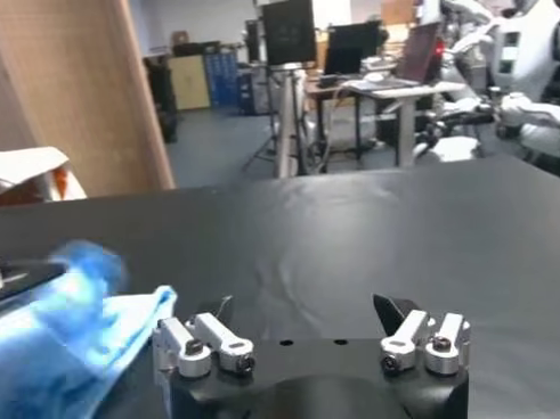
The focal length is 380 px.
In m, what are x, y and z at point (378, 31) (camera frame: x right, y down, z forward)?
(1.006, -1.828, 3.838)

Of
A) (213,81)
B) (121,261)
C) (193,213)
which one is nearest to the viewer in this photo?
(121,261)

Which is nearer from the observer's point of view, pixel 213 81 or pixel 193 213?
pixel 193 213

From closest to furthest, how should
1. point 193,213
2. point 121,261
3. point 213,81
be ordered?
point 121,261
point 193,213
point 213,81

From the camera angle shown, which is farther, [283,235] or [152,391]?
[283,235]

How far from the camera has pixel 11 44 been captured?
1.629m

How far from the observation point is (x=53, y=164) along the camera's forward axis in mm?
1197

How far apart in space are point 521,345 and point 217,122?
595.9cm

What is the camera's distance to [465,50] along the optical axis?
94.73 inches

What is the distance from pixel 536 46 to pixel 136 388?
1816 mm

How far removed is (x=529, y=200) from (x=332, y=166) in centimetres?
289.8

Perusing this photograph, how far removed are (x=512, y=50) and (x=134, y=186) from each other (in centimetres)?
192.3

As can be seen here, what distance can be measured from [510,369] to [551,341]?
47 millimetres

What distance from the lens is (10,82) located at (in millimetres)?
1661

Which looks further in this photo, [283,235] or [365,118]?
[365,118]

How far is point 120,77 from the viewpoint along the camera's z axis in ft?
6.154

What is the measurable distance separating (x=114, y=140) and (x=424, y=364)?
2.066 m

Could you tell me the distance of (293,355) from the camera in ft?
0.492

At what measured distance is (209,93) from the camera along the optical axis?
654.4 centimetres

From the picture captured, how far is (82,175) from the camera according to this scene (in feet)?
6.301

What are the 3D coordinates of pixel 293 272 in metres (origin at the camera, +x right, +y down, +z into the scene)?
(0.014, 0.065, 0.387)

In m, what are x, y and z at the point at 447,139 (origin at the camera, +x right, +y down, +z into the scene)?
(1.227, -0.512, 2.722)

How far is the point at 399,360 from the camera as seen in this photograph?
0.139m
